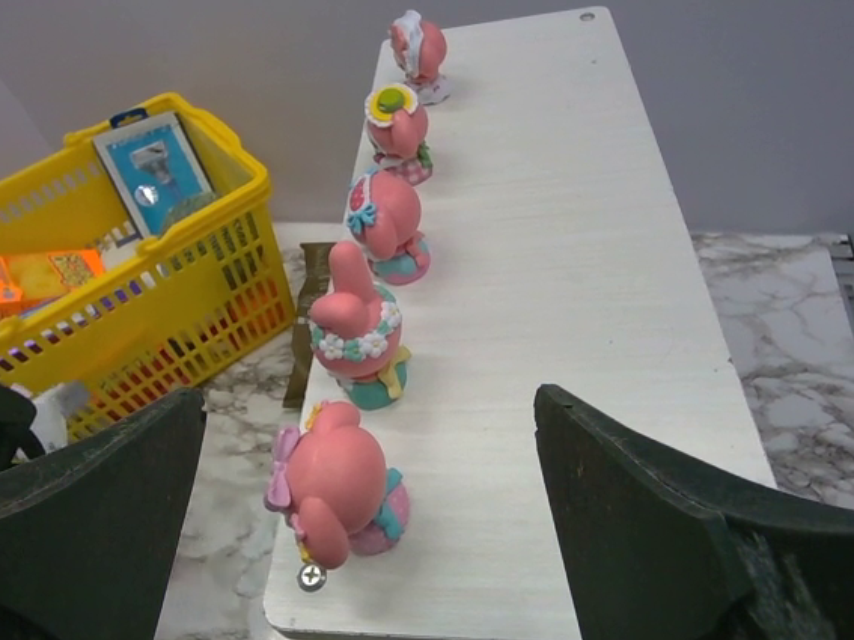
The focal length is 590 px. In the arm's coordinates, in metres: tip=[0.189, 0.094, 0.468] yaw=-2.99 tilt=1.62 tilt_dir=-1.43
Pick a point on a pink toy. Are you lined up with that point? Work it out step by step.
Pink toy: pixel (333, 488)
Where the gripper would land if lowered straight down: (429, 564)
Error right in the image ≈ -0.024 m
Error up in the image ≈ 0.009 m
Image right, in the arm's axes = (cos(yaw), sin(yaw)) = (cos(-2.99), sin(-2.99)) = (-0.989, -0.151)
Image up, in the arm's axes = (-sin(yaw), cos(yaw)) = (0.151, -0.989)
Move = error right · image right + error up · image up = -0.024 · (-0.989, -0.151) + 0.009 · (0.151, -0.989) = (0.025, -0.005) m
Target = tip + move = (0.189, 0.094) + (0.025, -0.005) = (0.214, 0.089) m
Distance to move = √(0.025² + (-0.005)²) = 0.025 m
Lined up (within 0.02 m)? 0.025 ≥ 0.02, so no
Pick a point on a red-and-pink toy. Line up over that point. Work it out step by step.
Red-and-pink toy: pixel (417, 41)
Where the gripper would land if lowered straight down: (429, 564)
Error right in the image ≈ 0.019 m, after correcting for the viewing angle (in raw pixels, the point is left of the landing spot)
Error up in the image ≈ 0.339 m
Image right, in the arm's axes = (cos(yaw), sin(yaw)) = (cos(-2.99), sin(-2.99)) = (-0.989, -0.151)
Image up, in the arm's axes = (-sin(yaw), cos(yaw)) = (0.151, -0.989)
Move = error right · image right + error up · image up = 0.019 · (-0.989, -0.151) + 0.339 · (0.151, -0.989) = (0.032, -0.338) m
Target = tip + move = (0.189, 0.094) + (0.032, -0.338) = (0.221, -0.244) m
Distance to move = √(0.032² + (-0.338)²) = 0.340 m
Lined up before moving (within 0.02 m)? 0.340 ≥ 0.02, so no
